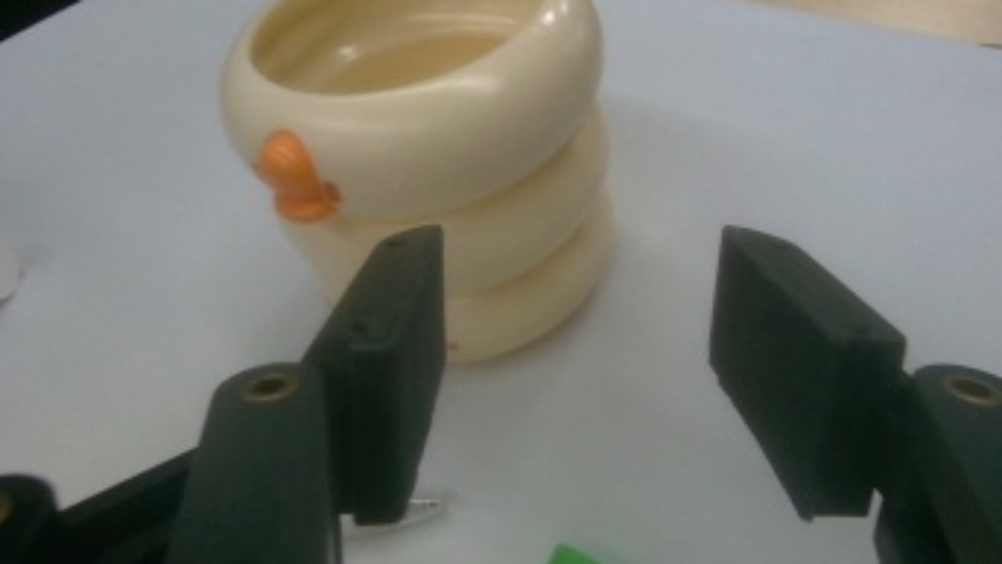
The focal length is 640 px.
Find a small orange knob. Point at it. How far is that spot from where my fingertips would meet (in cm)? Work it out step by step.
Where the fingertips would meet: pixel (571, 280), depth ≈ 11.2 cm
Small orange knob: pixel (305, 200), depth ≈ 14.2 cm
Forward = object depth - fingertip depth = 14.2 - 11.2 = 3.0 cm
Right of the fingertips ≈ -5.7 cm
Down from the fingertips ≈ -1.6 cm
Straight-line distance = √(forward² + right² + down²) = √(3.0² + (-5.7)² + (-1.6)²) = 6.6 cm
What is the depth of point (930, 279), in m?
0.202
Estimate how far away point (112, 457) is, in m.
0.198
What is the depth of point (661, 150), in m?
0.260
